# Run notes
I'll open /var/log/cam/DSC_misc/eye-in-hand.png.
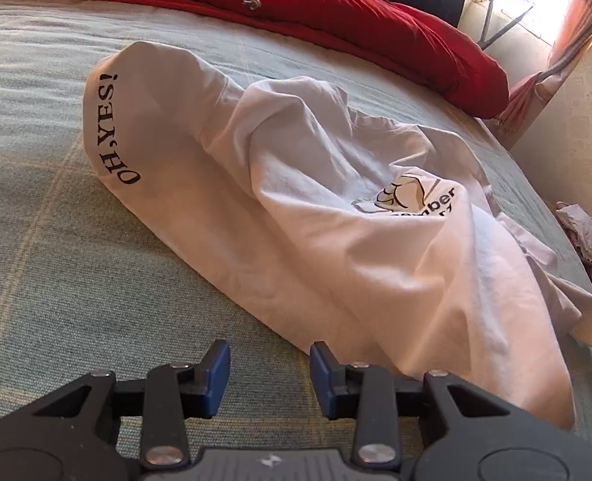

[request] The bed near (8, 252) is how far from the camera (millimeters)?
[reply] 147
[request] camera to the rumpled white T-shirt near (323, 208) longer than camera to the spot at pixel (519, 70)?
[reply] nope
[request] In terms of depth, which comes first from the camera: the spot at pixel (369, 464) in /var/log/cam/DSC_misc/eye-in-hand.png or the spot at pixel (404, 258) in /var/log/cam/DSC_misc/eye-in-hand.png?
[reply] spot at pixel (369, 464) in /var/log/cam/DSC_misc/eye-in-hand.png
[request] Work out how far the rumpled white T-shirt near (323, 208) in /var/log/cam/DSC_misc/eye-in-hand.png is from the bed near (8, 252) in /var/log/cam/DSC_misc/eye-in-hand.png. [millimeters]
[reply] 176
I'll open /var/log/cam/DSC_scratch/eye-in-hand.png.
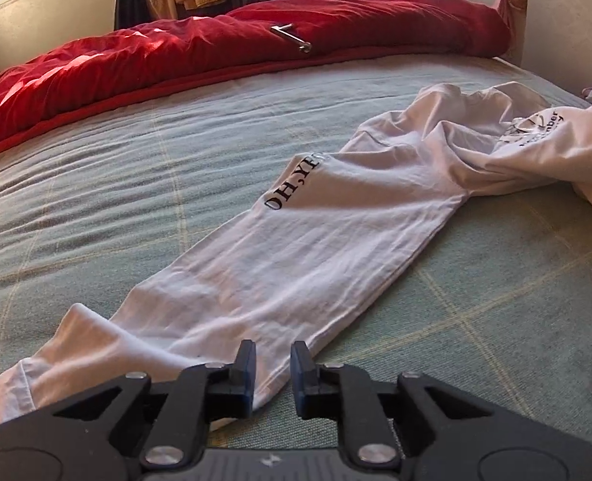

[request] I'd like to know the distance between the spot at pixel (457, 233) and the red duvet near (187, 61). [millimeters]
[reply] 632
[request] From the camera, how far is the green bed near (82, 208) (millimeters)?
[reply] 338
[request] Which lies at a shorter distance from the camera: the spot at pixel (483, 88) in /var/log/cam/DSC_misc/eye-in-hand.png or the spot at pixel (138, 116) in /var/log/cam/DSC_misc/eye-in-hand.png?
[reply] spot at pixel (138, 116) in /var/log/cam/DSC_misc/eye-in-hand.png
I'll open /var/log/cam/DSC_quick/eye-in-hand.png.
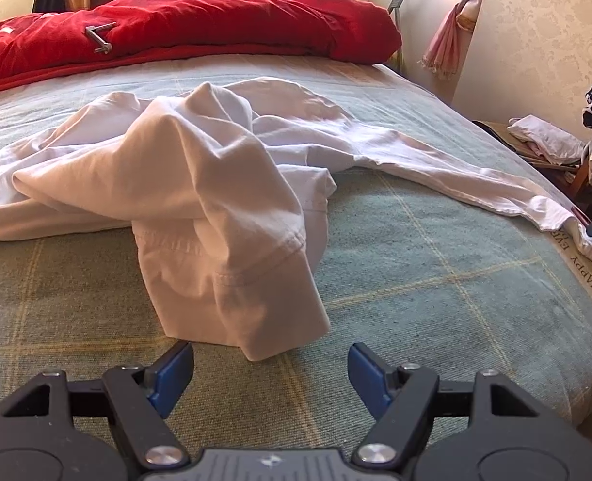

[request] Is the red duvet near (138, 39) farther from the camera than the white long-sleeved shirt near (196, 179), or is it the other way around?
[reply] red duvet
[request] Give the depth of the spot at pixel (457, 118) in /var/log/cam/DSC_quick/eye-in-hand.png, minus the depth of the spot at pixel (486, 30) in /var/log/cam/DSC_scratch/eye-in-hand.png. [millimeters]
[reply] -164
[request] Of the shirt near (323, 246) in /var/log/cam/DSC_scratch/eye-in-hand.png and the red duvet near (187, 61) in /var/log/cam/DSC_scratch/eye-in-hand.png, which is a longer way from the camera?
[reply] red duvet
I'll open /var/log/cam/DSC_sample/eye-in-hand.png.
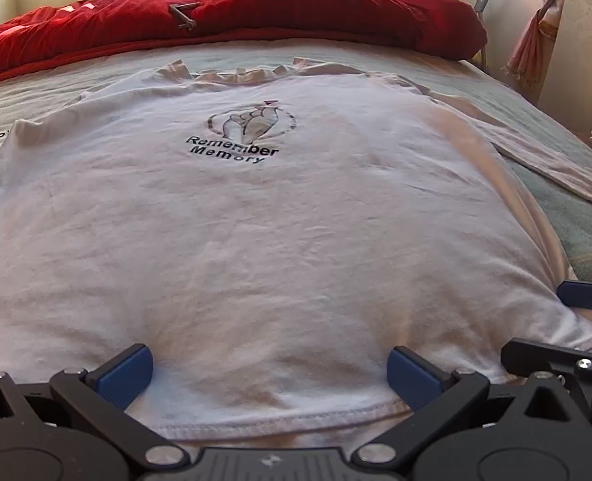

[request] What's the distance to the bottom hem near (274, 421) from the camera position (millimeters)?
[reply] 122
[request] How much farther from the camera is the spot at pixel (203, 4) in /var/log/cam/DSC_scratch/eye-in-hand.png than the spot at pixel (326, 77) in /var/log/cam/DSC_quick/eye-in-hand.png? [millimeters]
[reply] 730
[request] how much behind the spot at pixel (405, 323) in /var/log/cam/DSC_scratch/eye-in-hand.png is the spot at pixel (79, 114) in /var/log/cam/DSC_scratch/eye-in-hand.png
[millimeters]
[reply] 392
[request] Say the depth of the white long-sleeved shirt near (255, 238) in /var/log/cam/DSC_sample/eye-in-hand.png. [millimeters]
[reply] 198
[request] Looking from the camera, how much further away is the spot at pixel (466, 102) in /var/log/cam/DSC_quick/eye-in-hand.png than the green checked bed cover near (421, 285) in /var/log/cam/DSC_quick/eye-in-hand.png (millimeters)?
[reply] 1474
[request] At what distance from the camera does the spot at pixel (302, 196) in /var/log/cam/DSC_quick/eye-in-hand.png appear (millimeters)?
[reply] 224
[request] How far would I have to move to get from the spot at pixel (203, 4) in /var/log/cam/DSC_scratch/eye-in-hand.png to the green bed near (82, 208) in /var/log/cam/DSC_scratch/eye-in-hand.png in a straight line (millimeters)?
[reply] 1555
